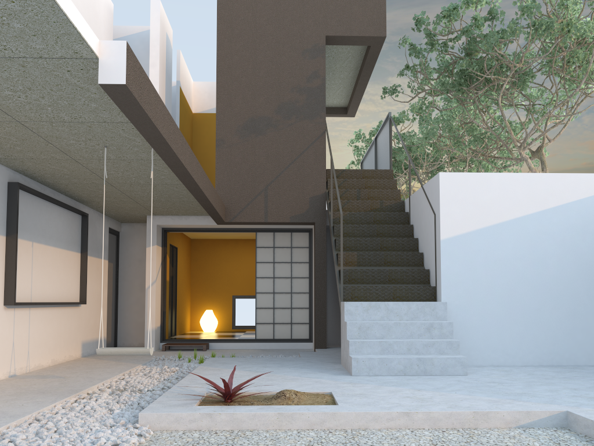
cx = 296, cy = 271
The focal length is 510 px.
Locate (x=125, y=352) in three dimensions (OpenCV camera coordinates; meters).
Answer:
(-1.49, 0.70, 4.44)

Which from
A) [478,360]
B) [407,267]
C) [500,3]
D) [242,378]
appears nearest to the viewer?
[242,378]

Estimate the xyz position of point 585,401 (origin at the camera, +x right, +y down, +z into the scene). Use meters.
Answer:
(2.13, 0.96, 3.78)

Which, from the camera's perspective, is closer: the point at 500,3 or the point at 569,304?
the point at 569,304

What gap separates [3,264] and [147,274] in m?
3.06

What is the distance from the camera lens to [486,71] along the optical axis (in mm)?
7715

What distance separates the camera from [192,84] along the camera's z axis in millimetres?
11643

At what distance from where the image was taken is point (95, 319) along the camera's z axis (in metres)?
7.84

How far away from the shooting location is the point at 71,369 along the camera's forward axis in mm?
6048

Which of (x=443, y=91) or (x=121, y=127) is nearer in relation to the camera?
(x=121, y=127)

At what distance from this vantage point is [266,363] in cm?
612

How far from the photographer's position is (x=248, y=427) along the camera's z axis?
3.40 m

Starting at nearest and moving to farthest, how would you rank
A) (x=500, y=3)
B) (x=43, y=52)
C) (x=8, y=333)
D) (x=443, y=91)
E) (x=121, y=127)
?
(x=43, y=52), (x=121, y=127), (x=8, y=333), (x=443, y=91), (x=500, y=3)

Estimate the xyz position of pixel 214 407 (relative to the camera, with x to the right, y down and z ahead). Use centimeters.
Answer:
(-57, 95, 355)

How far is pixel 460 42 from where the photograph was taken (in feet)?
65.2

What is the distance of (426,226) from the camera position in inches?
258

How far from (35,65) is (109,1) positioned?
257 inches

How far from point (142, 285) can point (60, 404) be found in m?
5.11

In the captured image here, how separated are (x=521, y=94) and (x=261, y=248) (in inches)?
209

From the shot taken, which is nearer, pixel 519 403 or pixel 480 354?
pixel 519 403

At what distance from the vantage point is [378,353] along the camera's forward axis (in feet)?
17.4

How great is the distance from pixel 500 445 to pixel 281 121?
632 centimetres

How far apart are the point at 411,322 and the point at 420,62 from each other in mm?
5007
